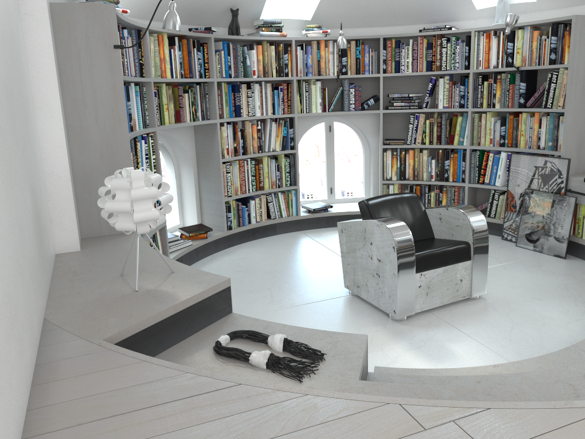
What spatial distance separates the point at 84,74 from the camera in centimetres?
293

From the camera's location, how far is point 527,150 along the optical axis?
4784mm

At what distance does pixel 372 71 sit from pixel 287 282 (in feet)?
8.35

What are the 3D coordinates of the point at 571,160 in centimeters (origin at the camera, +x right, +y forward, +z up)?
(249, 452, 39)

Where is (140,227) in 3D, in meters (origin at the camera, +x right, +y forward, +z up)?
(-0.67, 2.25, -0.10)

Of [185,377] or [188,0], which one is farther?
[188,0]

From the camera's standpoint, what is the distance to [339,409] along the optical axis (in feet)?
4.46

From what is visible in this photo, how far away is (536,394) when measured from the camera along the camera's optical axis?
168cm

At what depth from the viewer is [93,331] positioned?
186 centimetres

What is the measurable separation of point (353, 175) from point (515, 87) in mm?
28248

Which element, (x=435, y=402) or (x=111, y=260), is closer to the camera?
(x=435, y=402)

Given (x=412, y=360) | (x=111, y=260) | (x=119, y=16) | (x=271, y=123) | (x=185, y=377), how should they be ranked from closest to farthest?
(x=185, y=377)
(x=111, y=260)
(x=412, y=360)
(x=119, y=16)
(x=271, y=123)

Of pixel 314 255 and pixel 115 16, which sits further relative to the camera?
pixel 314 255

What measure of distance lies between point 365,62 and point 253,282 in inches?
106

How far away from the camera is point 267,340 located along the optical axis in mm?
2049

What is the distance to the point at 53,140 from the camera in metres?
2.70

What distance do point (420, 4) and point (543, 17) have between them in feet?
3.84

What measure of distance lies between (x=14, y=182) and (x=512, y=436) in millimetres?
1662

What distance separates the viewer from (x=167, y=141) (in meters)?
4.94

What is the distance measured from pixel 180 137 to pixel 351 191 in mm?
28645

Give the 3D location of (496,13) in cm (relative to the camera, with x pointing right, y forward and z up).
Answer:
(195, 484, 182)

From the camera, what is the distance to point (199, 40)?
15.1 ft

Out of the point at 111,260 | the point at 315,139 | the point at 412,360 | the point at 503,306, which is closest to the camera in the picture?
the point at 111,260
